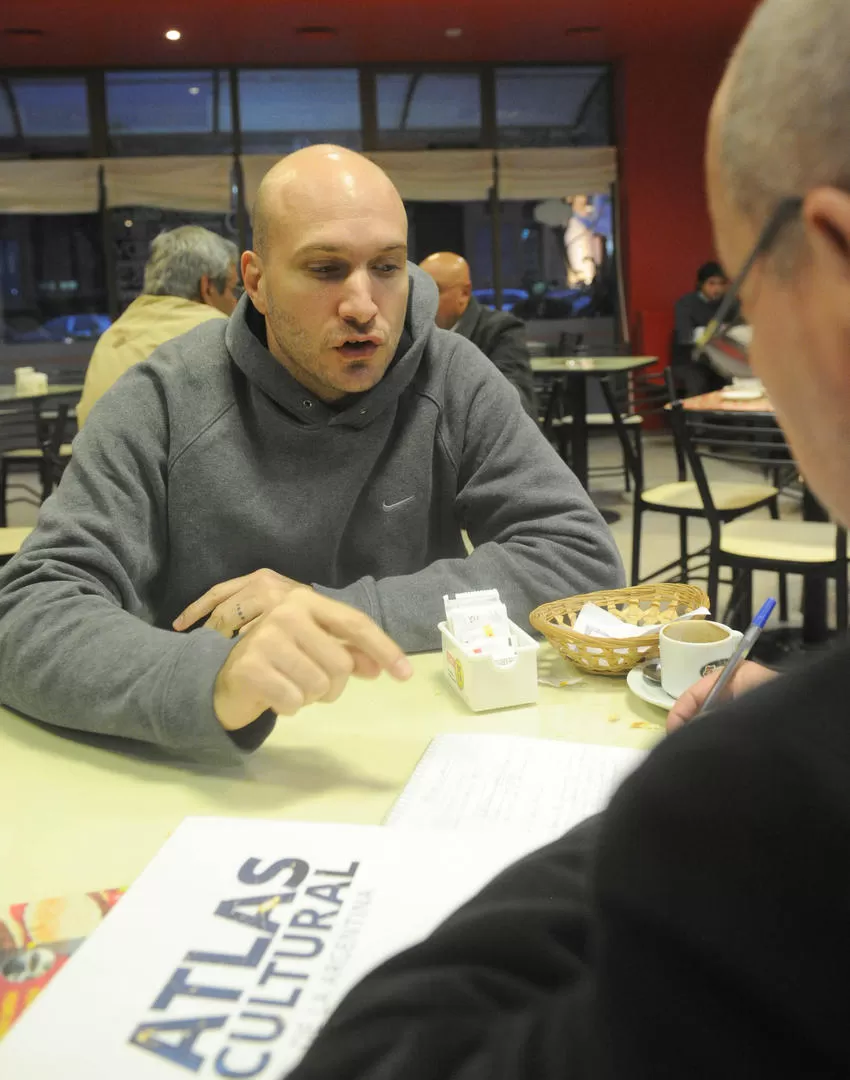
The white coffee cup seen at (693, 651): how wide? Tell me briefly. 0.07 meters, roughly.
